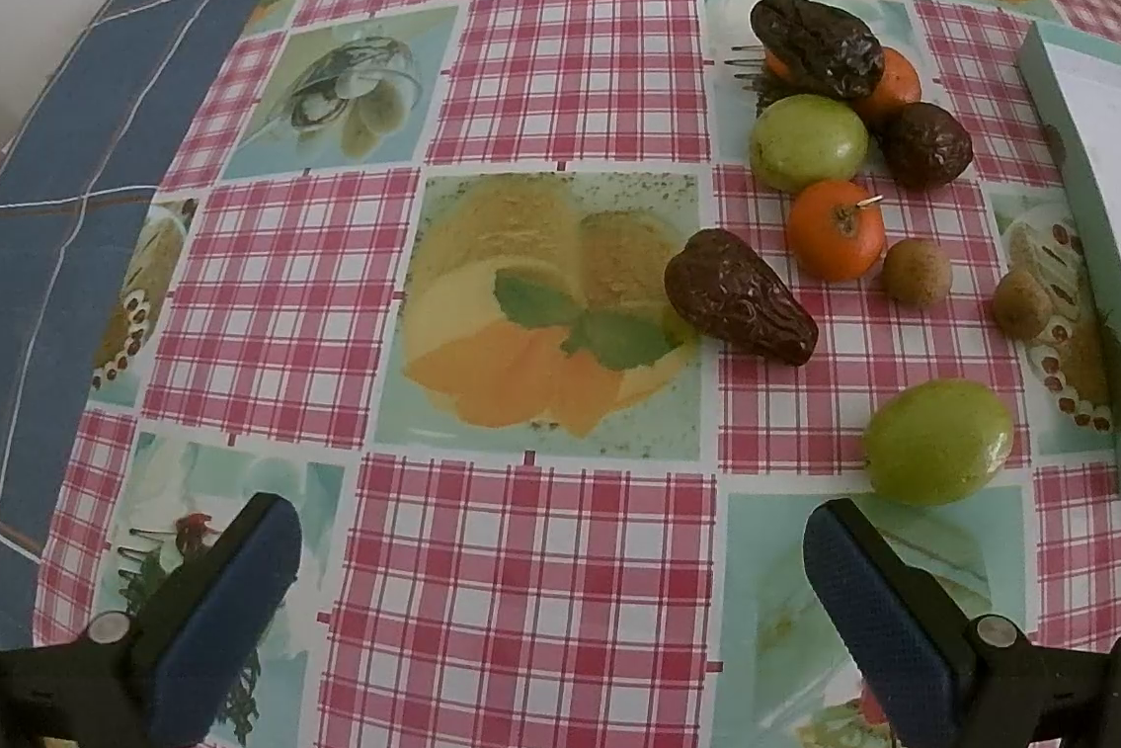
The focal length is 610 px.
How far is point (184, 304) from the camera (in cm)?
24.8
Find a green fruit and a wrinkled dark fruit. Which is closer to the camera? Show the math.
Green fruit: at (944, 435), depth ~ 14.6 cm
Wrinkled dark fruit: at (720, 283), depth ~ 18.1 cm
Depths: 14.6 < 18.1
Answer: green fruit
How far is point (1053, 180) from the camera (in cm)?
20.1
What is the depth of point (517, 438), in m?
0.199
